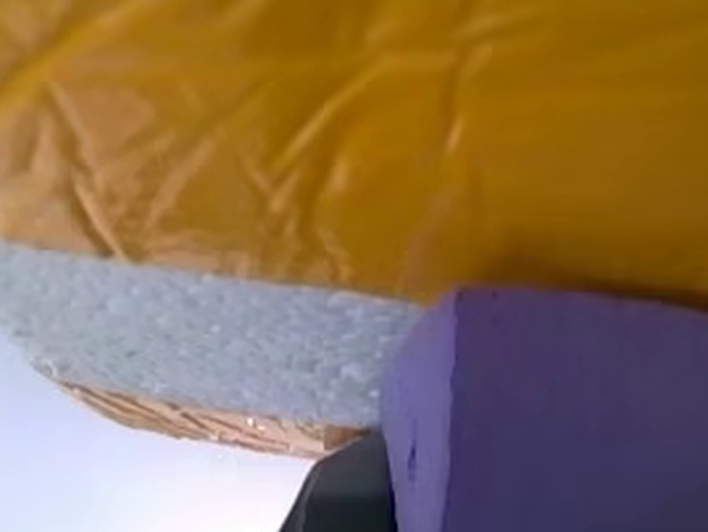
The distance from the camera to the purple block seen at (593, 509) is 5.9 centimeters.
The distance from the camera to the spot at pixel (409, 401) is 6.9 centimeters.
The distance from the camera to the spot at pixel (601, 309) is 6.0 centimeters.
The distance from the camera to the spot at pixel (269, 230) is 6.5 centimeters.
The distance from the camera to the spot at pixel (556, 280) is 6.1 centimeters.
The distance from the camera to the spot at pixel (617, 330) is 5.9 centimeters.
